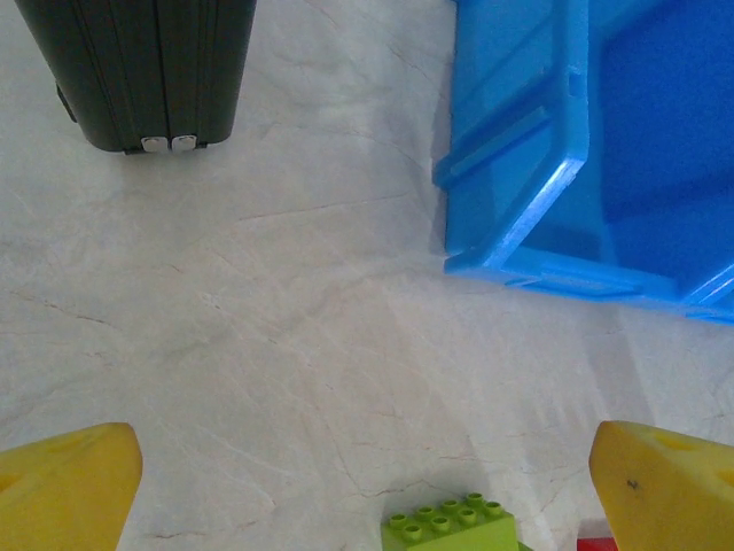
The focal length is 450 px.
Prompt: Could you tell me the side and height adjustment to line the gripper up with the green lego at (450, 529)?
Response: You point straight at the green lego at (450, 529) after moving 1.8 inches right and 5.5 inches down.

Prompt: How far to go forward till I'm level with the green lego at (450, 529)?
Response: Ignoring sideways offset, the green lego at (450, 529) is ahead of the fingertips along the tool axis by 3.1 inches.

